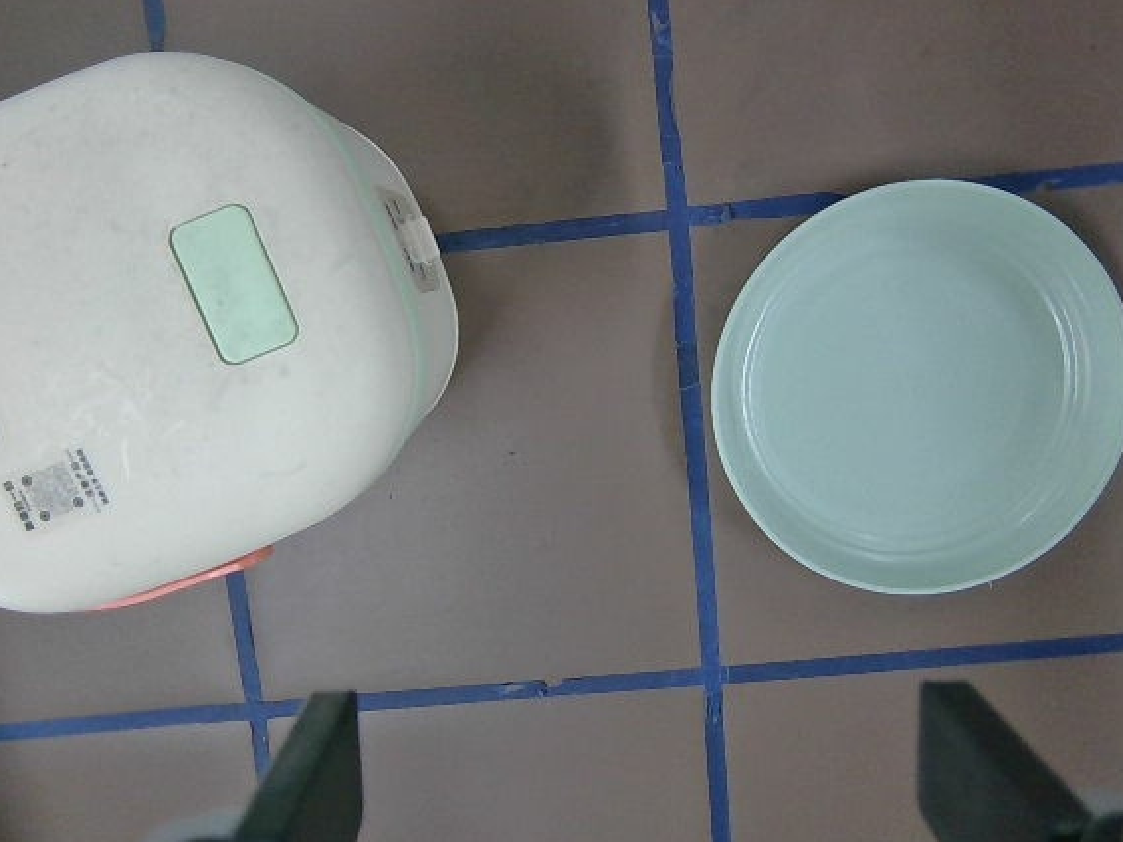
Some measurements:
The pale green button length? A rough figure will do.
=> 4 centimeters
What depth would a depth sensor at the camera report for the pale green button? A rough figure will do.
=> 28 centimeters
